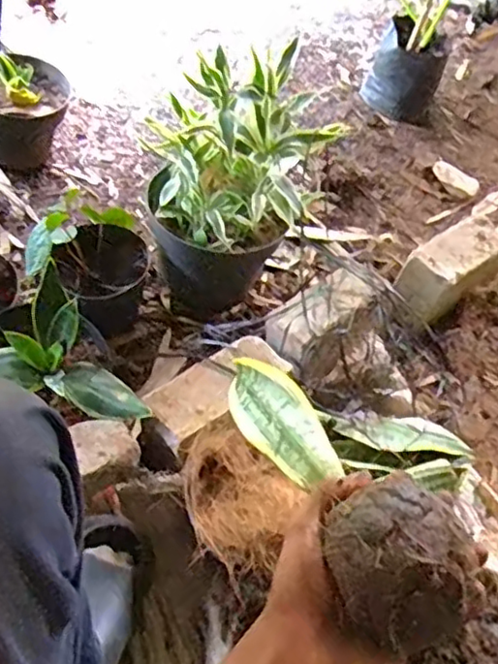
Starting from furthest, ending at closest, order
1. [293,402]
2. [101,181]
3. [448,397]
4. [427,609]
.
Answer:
[101,181]
[448,397]
[293,402]
[427,609]

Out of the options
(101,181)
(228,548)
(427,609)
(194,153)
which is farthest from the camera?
(101,181)

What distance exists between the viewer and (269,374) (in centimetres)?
60.2

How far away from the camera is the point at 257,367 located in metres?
0.616

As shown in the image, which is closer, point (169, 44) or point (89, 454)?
point (89, 454)

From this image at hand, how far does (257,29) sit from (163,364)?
994 millimetres

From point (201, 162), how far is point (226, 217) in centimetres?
8.9

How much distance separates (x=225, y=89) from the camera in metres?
0.815

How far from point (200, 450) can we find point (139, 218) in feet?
1.763

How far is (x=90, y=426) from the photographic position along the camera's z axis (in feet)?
2.448

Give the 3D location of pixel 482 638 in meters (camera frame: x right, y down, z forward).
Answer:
(0.255, 0.337, 0.781)

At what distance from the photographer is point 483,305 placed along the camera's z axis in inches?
43.72

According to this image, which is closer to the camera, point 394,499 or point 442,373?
point 394,499

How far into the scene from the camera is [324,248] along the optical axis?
116.5 centimetres

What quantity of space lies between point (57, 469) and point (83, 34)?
1.396 metres

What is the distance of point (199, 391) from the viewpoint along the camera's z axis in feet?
2.603

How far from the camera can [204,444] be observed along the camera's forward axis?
0.732 m

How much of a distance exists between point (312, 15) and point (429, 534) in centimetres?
155.5

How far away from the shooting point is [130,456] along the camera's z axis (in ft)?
2.433

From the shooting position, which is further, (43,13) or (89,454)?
(43,13)

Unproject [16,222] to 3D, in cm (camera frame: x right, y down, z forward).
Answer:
(-41.0, -19.3, 109.3)

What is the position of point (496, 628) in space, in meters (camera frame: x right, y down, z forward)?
(0.277, 0.334, 0.801)

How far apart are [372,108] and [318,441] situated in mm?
1083
